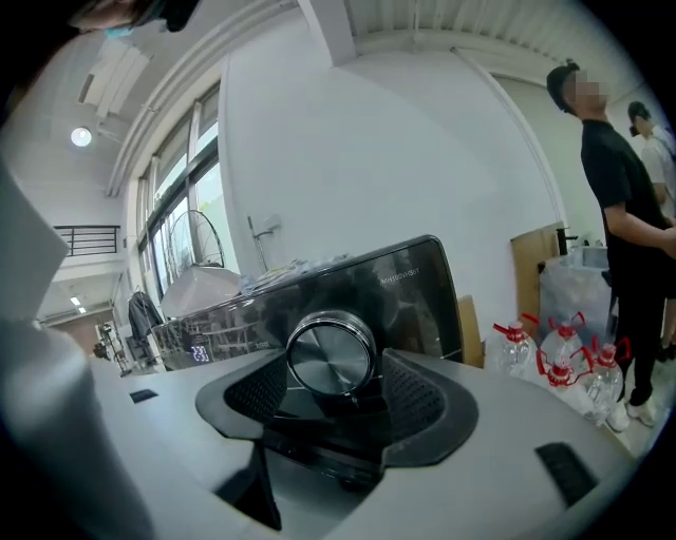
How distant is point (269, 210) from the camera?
917 mm

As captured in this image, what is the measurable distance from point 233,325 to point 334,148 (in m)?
1.010

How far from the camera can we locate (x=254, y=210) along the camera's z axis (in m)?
0.940

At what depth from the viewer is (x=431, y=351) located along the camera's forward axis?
0.384 feet

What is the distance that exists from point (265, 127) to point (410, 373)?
1.446 m

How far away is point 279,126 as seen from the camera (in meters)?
0.843

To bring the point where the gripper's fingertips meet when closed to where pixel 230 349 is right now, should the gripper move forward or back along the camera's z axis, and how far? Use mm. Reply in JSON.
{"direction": "forward", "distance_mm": 35}

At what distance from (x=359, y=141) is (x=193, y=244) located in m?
1.868

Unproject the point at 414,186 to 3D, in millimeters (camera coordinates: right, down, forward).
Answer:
(409, -441, 734)

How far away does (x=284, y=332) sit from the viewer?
0.127 meters

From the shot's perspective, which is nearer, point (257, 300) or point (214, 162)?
point (257, 300)

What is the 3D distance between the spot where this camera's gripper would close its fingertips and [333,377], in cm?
2.2

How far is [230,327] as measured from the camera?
5.52 inches

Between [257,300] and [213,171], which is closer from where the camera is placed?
[257,300]

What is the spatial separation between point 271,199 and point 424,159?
2.990 feet

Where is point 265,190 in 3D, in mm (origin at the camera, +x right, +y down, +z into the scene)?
(-450, -510, 911)

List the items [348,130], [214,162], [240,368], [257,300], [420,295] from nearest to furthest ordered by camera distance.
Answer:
1. [240,368]
2. [420,295]
3. [257,300]
4. [348,130]
5. [214,162]

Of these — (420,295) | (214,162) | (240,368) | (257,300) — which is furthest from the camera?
(214,162)

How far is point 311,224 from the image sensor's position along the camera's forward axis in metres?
0.873

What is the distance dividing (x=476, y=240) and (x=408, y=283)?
926 millimetres

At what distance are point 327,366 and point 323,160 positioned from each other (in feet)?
3.287

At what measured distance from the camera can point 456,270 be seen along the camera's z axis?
733mm

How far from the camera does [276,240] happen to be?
0.929 meters

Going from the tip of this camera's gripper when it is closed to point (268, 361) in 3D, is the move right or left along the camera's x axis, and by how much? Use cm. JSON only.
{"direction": "left", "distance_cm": 2.9}

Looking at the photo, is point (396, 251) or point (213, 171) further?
point (213, 171)

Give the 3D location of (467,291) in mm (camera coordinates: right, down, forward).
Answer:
(713, 117, 728)

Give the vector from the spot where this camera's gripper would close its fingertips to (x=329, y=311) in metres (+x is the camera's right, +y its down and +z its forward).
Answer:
(0.002, -0.023, 0.008)
